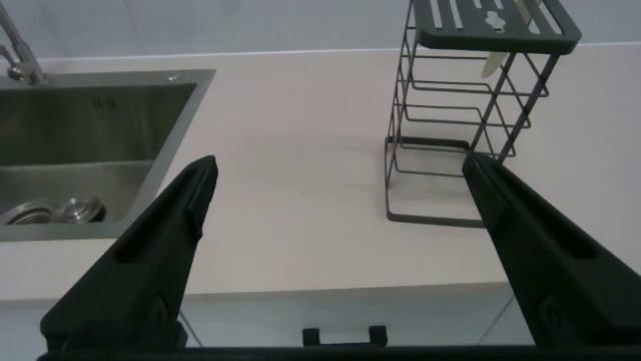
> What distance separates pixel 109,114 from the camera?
636 millimetres
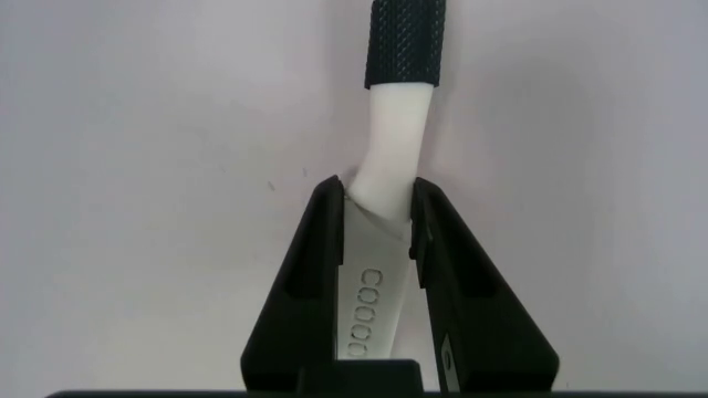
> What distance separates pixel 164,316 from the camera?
144 millimetres
